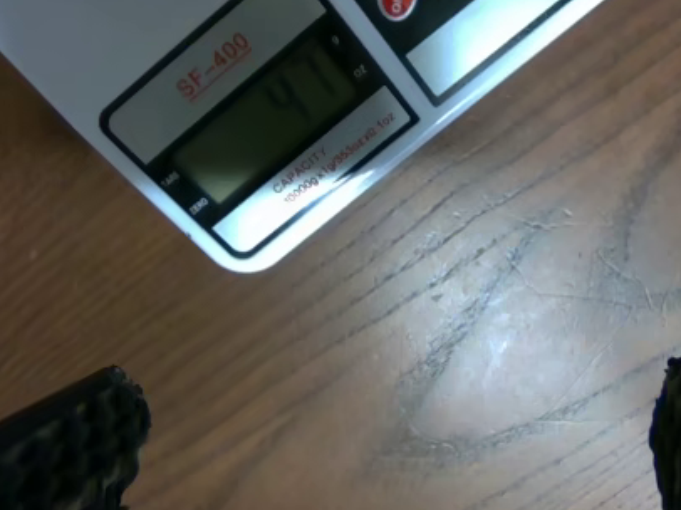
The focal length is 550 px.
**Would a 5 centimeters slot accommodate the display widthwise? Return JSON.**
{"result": true}

